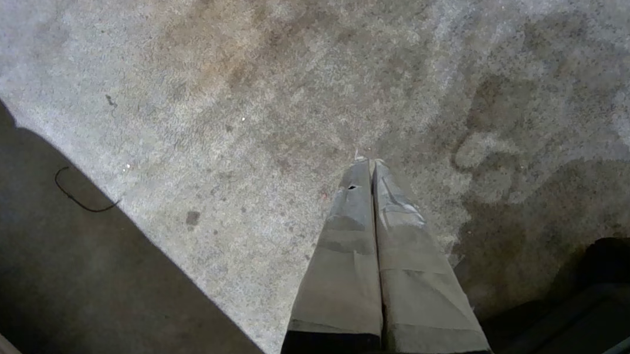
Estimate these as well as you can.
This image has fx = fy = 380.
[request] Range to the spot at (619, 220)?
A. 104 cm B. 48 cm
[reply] B
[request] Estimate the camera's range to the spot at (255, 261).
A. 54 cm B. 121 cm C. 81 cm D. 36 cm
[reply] A
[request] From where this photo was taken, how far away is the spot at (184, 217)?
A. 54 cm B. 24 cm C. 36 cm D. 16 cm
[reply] A
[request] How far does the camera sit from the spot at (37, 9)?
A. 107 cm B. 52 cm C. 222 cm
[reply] B
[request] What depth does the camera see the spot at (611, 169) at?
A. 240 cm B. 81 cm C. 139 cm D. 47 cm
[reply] D
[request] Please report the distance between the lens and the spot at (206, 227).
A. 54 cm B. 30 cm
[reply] A
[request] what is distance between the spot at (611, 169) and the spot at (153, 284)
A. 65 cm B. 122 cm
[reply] A
